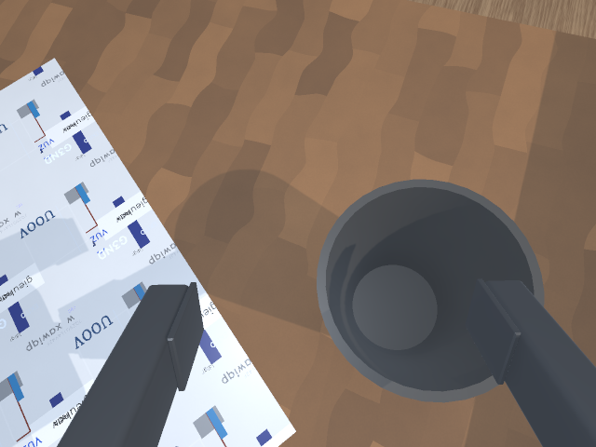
### Looking at this photo, what's the depth of the cup near <418, 285>? Answer in a sentence.
Its depth is about 19.9 centimetres.

### Depth to the surface at <316, 229>, please. Tell me briefly.
Depth: 21.9 centimetres.

### Tell me which of the surface at <186, 254> and the surface at <154, 13> is more distant from the lens. Answer in a sentence.
The more distant is the surface at <154, 13>.

### Let me know the depth of the surface at <414, 270>. Answer in a sentence.
It's roughly 20.0 centimetres from the lens.

### Of the two, the surface at <372, 271> and the surface at <54, 238>, which is closest to the camera? Answer in a sentence.
I'd say the surface at <372, 271>.

### Report the depth value at the surface at <121, 188>. Tell me briefly.
24.1 centimetres.

